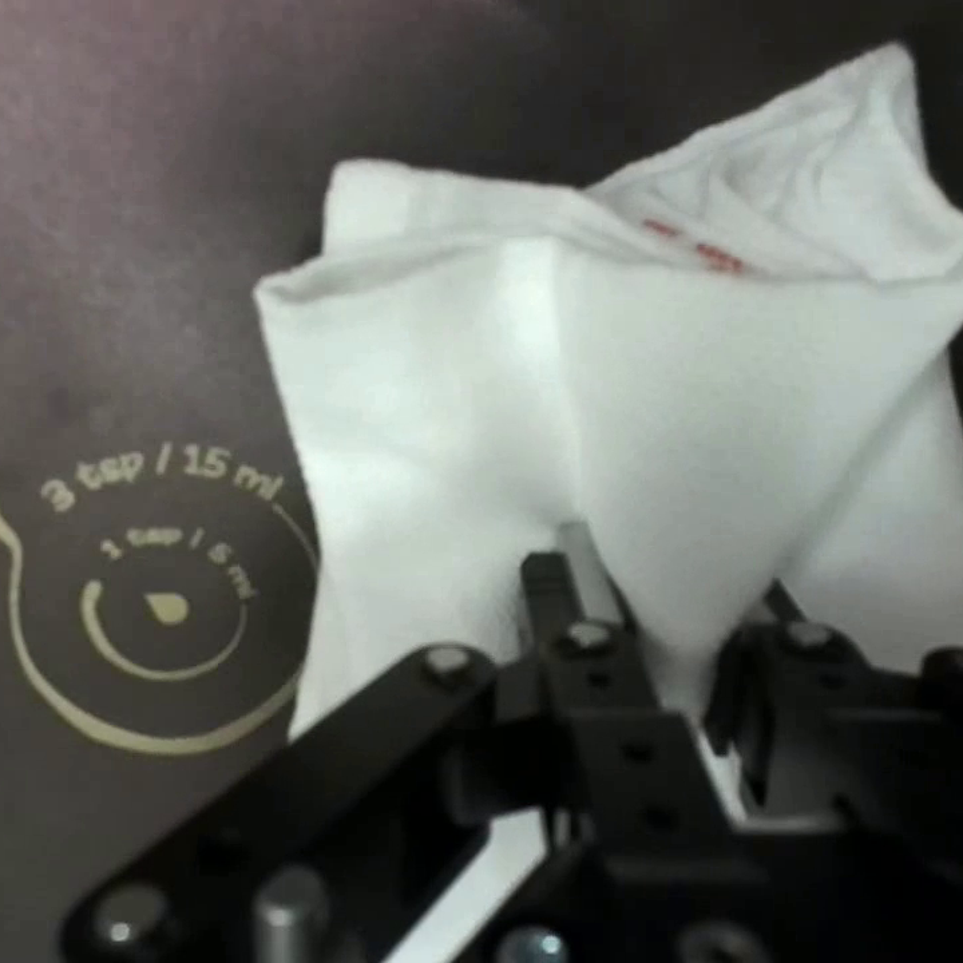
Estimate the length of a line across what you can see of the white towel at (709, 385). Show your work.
True size ≈ 10.6 cm
Endpoints: (289, 423), (945, 365)
Apparent size = √((945 - 289)² + (423 - 365)²) = 659 px
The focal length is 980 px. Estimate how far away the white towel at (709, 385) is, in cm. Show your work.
Distance from the camera = focal length · true size / apparent size = 980 · 10.6 / 659 = 15.8 cm
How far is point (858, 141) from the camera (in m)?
0.152
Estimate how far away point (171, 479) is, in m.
0.172
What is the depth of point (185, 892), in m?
0.084
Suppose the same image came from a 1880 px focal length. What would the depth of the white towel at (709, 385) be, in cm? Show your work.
Distance from the camera = focal length · true size / apparent size = 1880 · 10.6 / 659 = 30.2 cm
